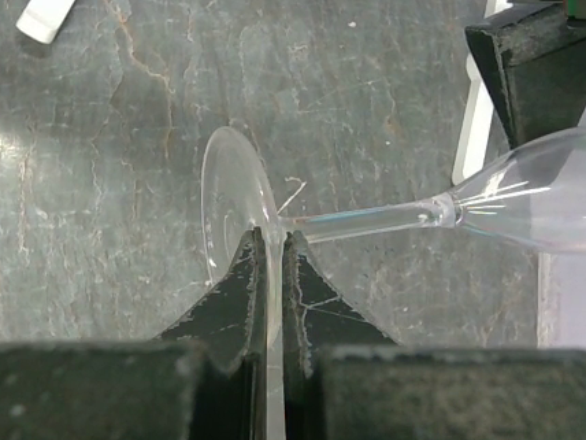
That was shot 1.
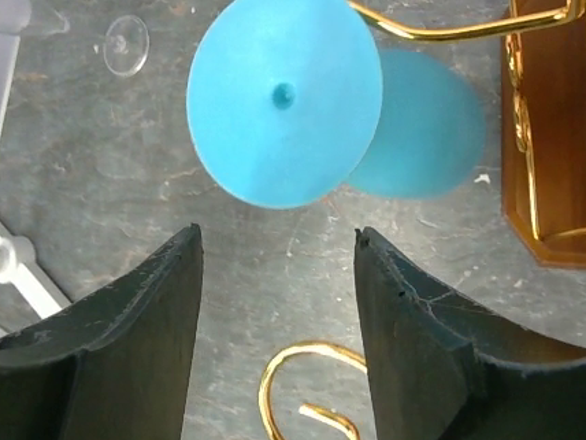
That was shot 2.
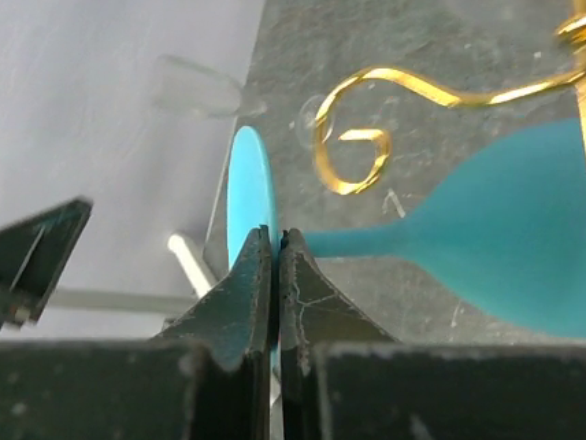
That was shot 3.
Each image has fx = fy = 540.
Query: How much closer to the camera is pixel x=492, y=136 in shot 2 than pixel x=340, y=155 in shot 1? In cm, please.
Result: 18.9 centimeters
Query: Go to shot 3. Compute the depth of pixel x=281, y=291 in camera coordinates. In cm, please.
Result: 10.3 centimeters
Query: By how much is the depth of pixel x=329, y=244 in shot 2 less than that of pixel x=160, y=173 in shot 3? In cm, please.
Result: 39.0 centimeters
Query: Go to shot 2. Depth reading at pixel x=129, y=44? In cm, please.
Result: 57.4 centimeters
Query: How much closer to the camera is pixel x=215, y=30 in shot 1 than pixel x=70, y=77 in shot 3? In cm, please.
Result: 21.0 centimeters
